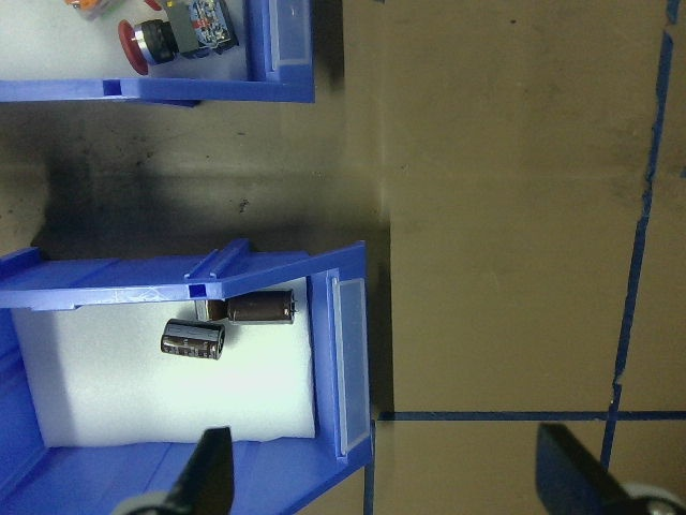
Estimate how far pixel (170, 209) lies from pixel (377, 413) in the physical scene. (Unit: cm)
Answer: 27.6
how far away is pixel (352, 343) from pixel (416, 274)
(Unit: cm)
Answer: 9.4
Checking: how far is pixel (416, 274) from my camera right now? (Unit: cm)
Answer: 45.5
